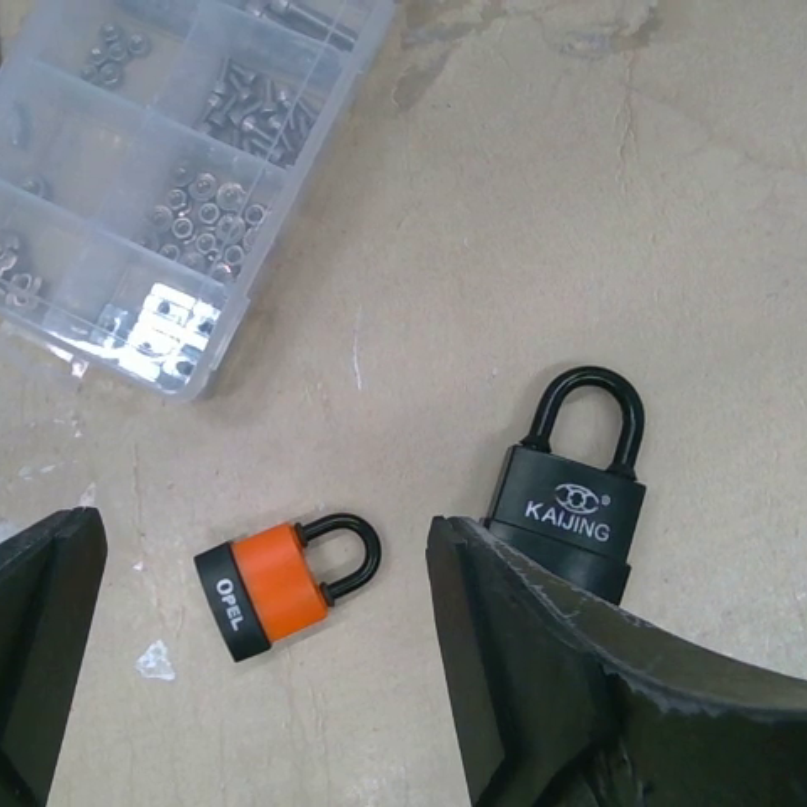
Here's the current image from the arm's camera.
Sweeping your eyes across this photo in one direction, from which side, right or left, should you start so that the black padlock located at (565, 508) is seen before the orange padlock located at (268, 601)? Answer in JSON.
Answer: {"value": "right"}
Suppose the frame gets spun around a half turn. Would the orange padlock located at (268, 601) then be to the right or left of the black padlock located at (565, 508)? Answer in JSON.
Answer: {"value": "right"}
